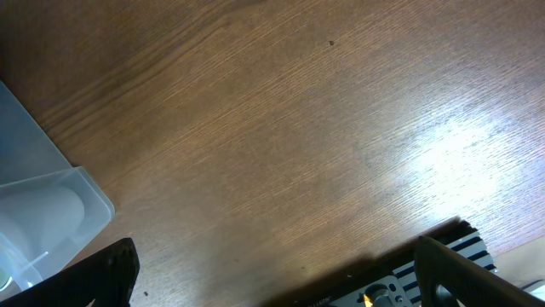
Operator: distance from the point at [155, 152] to the point at [392, 219] in centimeters? A rough figure will do.
Robot: 28 cm.
Operator: How far away from the viewer does the point at [225, 94] sit in centimeters? A rough figure will do.
Robot: 29 cm.
Operator: Does the point at [233, 100] sit beyond the 20 cm mark from the camera?
Robot: Yes.
Operator: Checking: how far is the point at [307, 236] from my camera right now in centimeters? A rough figure will do.
Robot: 33 cm.
Operator: Tell me the distance between the camera and the point at [155, 152]. [centimeters] A rough figure will do.
Robot: 31 cm.
Operator: Is the separation between the point at [392, 219] and the camera under 62 cm?
Robot: Yes.
